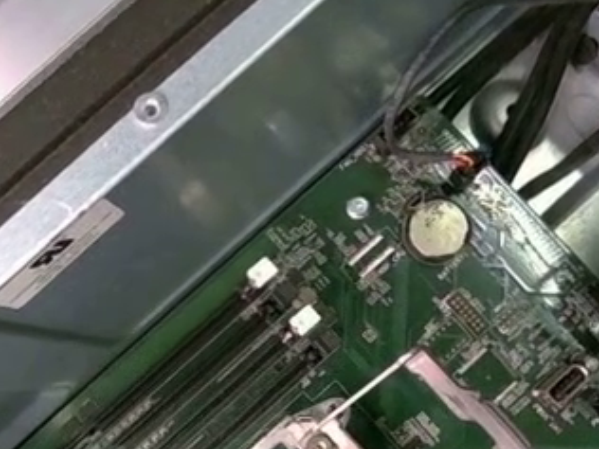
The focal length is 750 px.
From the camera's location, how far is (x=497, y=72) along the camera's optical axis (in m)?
0.284

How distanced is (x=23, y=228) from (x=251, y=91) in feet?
0.146

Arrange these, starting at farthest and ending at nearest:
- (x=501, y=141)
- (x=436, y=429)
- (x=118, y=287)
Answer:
(x=501, y=141) > (x=436, y=429) > (x=118, y=287)

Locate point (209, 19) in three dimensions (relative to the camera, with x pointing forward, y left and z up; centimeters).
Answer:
(11.5, 1.3, 3.0)

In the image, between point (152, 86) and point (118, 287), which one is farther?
point (118, 287)

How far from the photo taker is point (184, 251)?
0.698 ft

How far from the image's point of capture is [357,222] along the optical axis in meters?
0.260

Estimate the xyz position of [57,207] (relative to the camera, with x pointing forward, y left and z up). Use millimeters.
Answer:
(111, 35, 2)

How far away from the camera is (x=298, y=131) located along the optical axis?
0.195 meters

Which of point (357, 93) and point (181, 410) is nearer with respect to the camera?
point (357, 93)

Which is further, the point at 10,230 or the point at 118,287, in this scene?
the point at 118,287

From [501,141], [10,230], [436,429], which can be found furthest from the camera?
[501,141]

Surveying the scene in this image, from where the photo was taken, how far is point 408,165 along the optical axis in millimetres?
263

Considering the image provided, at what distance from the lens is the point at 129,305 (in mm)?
216

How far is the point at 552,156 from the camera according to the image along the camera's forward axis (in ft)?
0.917

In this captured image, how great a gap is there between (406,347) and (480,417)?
0.034 metres

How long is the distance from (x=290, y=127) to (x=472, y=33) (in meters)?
0.103

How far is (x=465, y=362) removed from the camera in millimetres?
250

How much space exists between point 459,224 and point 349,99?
0.070 m

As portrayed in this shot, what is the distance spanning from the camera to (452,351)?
251mm

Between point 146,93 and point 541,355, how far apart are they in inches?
7.21

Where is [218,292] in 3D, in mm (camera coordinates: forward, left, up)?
(254, 27, -23)

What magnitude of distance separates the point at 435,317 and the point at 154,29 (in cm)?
16.6
